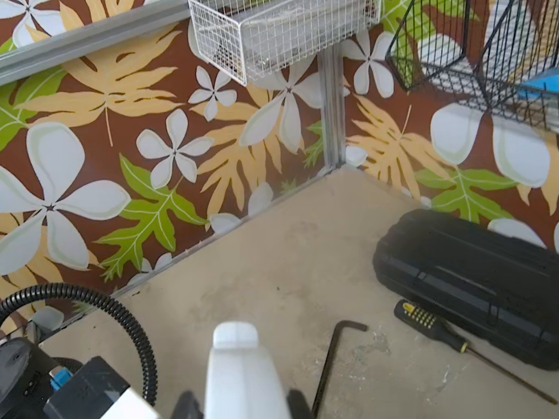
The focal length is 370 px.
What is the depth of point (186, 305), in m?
0.65
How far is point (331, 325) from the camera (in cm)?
56.2
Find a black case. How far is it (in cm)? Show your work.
Location: (483, 284)
Opposite edges: (463, 328), (505, 235)
Span in pixels = sqrt((505 - 463)^2 + (328 - 235)^2) = 102 px
Real span ≈ 14.0 cm
Depth = focal length * real span / span in pixels = 370 * 14.0 / 102 = 50.8 cm
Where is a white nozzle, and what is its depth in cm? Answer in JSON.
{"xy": [245, 415], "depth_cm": 7.6}
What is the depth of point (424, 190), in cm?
72.5
